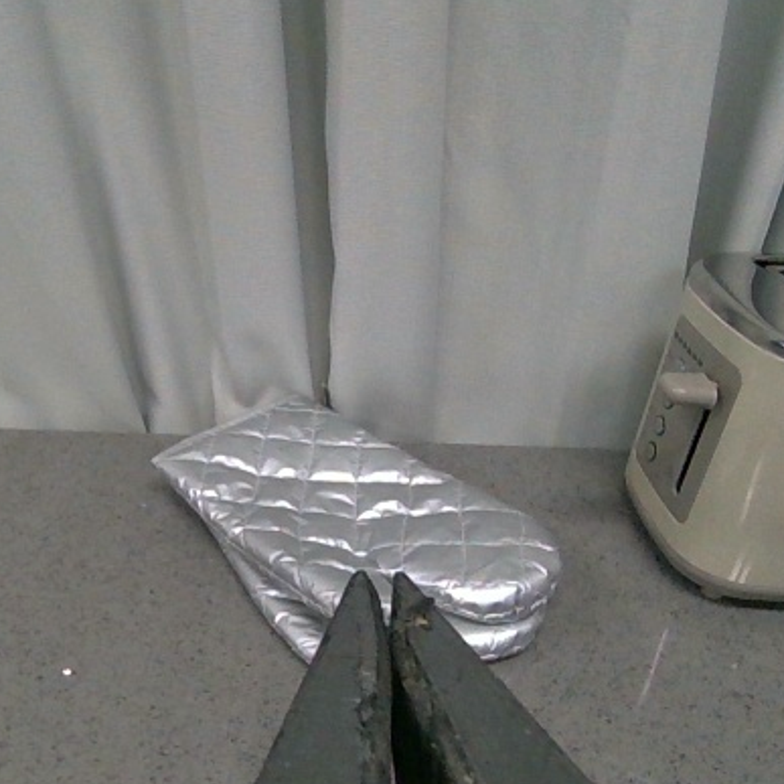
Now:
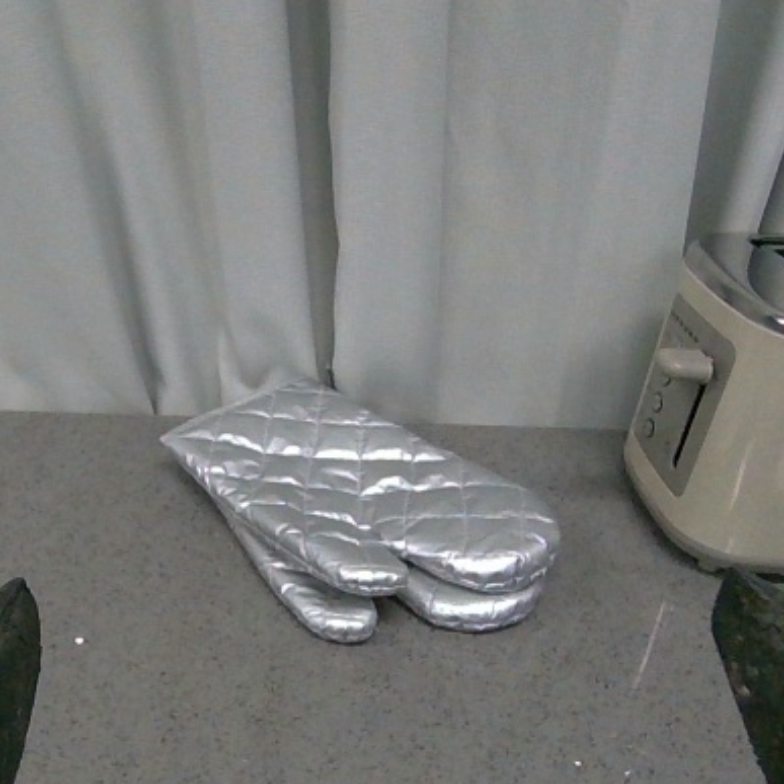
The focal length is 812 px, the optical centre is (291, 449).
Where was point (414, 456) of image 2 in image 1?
[411, 479]
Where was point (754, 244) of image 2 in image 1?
[759, 264]
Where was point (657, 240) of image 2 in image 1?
[659, 258]
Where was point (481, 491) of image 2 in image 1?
[480, 516]
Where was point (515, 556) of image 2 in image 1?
[515, 585]
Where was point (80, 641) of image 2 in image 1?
[67, 672]
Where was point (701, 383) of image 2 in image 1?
[706, 408]
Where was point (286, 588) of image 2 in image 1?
[280, 617]
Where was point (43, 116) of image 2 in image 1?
[33, 130]
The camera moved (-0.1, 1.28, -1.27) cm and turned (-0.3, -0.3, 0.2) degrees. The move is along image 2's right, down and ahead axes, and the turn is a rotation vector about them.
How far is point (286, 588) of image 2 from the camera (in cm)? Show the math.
Same point in image 1: (280, 617)
Lens distortion: small
Without the rotation = (280, 617) rotated by (0.3, 0.3, -0.2) degrees = (285, 613)
Disparity in y = 613 - 588 = 25 px
Pixels from centre = 613 - 449 = 164 px
Depth = (focal length * move down - pixels from centre * move ahead) / disparity = (812 * 1.28 - 164 * (-1.27)) / 25 = (1039.36 - (-208.28)) / 25 = 1247.64 / 25 = 49.9 cm
